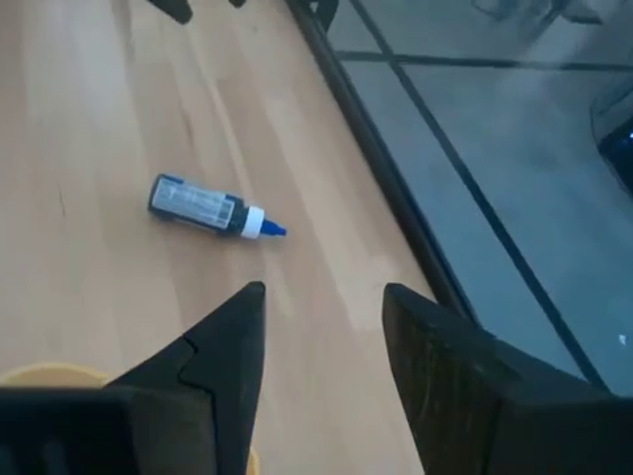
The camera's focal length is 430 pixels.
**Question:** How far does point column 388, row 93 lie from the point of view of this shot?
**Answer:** 216.1 centimeters

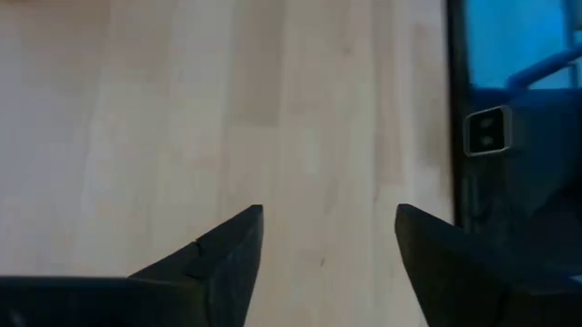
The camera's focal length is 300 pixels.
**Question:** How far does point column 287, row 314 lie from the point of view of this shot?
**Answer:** 23.6 centimeters

